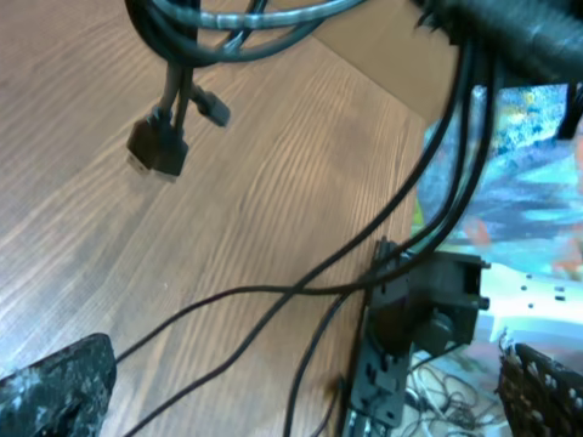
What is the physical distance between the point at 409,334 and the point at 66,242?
344 millimetres

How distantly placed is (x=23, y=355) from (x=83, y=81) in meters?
0.323

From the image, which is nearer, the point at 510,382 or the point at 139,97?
the point at 510,382

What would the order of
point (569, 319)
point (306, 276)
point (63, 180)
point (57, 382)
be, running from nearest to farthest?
point (57, 382), point (569, 319), point (63, 180), point (306, 276)

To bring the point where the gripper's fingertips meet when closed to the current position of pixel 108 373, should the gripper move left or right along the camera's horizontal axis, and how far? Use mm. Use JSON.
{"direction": "left", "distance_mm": 47}

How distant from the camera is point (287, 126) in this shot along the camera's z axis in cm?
62.6

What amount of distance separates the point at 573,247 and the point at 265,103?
0.887 metres

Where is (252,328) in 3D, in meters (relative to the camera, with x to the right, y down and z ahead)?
(-0.042, 0.119, 0.429)

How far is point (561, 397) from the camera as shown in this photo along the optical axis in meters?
0.070

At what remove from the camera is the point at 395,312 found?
0.411m

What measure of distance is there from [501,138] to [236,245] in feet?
2.247

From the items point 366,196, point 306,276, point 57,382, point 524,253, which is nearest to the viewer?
point 57,382

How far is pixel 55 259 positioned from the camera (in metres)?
0.376

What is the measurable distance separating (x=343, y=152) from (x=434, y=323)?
0.372 meters

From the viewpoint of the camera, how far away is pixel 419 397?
149.6 cm

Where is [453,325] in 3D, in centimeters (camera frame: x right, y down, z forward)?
(15.0, 10.0, 35.7)

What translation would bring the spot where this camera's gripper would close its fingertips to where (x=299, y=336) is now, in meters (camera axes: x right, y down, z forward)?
(0.005, 0.101, 0.355)

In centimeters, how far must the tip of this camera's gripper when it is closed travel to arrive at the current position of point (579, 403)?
5.5

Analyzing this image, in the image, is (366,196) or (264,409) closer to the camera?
(264,409)

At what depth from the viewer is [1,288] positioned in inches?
13.58

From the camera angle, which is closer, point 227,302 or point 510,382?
point 510,382

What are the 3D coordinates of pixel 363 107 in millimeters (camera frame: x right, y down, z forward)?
(142, -217, 764)

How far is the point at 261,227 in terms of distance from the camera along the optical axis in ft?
1.653

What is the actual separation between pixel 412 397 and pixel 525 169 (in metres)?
1.005

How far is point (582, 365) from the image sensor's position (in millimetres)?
1257

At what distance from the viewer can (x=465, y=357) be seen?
150.7 centimetres

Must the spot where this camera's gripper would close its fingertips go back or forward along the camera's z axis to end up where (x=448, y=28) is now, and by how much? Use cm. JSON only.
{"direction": "forward", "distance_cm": 2.4}
